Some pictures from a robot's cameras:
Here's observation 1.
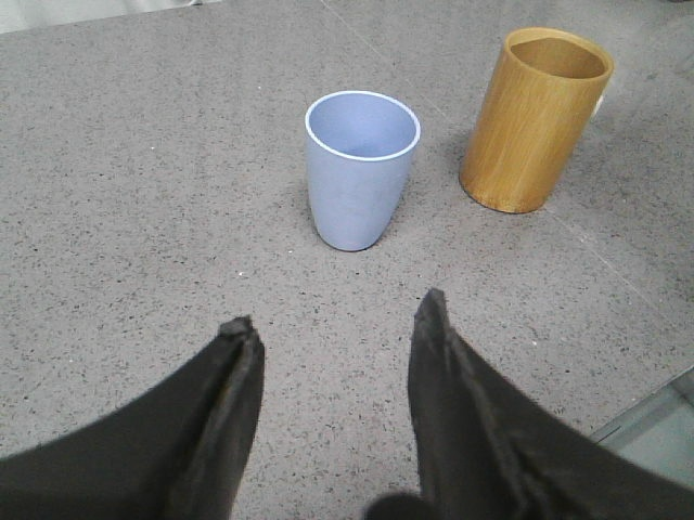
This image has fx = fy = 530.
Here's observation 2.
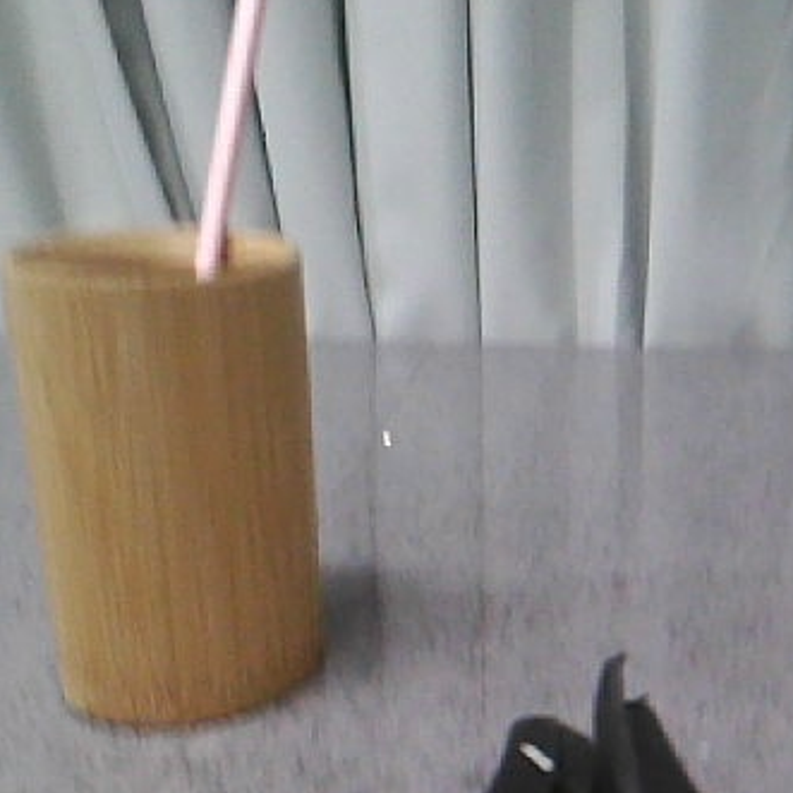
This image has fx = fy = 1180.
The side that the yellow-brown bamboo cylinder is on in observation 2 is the left.
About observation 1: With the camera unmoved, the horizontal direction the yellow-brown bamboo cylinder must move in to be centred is left.
